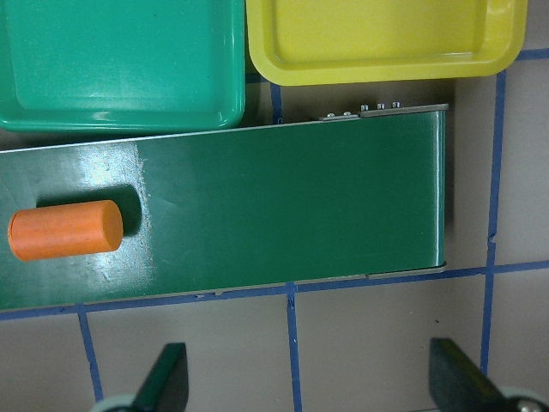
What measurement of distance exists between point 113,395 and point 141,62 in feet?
1.299

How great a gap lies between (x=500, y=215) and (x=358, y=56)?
0.240m

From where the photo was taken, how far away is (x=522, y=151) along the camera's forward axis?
43.1 cm

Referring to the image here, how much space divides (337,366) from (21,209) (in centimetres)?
38.8

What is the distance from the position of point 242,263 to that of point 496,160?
0.296 metres

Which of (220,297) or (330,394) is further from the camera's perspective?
(330,394)

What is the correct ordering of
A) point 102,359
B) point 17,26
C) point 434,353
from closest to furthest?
point 434,353 → point 17,26 → point 102,359

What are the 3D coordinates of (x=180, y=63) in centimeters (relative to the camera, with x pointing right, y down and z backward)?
(-9.5, -14.1, -39.4)

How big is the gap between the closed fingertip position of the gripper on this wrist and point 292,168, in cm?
21.8

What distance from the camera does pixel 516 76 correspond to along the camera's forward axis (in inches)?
16.22

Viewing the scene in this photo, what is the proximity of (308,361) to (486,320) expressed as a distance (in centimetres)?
22.3

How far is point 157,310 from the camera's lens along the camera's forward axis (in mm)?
465

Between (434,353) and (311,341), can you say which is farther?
(311,341)

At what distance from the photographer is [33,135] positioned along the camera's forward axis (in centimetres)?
41.0

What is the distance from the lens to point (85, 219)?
0.337m

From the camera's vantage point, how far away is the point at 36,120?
15.20 inches

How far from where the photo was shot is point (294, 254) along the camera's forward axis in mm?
377

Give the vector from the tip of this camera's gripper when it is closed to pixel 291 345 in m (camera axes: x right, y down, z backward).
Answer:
(0.006, 0.111, -0.323)

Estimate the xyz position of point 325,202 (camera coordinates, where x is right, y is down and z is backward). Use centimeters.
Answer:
(4.5, -0.4, -36.6)

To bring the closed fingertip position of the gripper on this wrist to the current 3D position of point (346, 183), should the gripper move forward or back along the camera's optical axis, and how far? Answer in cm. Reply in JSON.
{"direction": "forward", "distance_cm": 20.2}

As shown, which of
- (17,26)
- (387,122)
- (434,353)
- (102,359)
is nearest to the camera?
(434,353)

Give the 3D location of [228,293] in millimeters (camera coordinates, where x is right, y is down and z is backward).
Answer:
(-55, 102, -462)

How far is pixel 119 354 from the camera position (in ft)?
1.571

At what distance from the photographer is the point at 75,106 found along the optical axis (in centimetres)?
40.1

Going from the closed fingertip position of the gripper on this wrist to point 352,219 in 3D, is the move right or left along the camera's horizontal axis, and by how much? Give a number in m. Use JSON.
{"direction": "right", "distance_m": 0.059}

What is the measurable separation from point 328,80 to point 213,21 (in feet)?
0.409

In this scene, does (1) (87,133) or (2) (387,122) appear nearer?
(2) (387,122)
